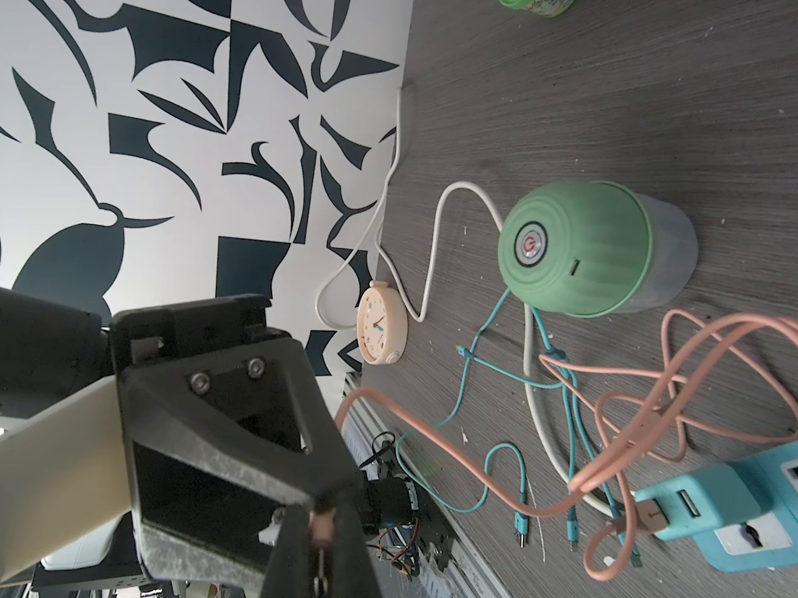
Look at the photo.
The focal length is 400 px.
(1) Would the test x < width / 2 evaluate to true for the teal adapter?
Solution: No
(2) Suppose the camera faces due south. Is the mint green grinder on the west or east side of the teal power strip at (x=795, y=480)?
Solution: East
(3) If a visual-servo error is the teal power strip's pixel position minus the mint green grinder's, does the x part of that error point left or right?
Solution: Right
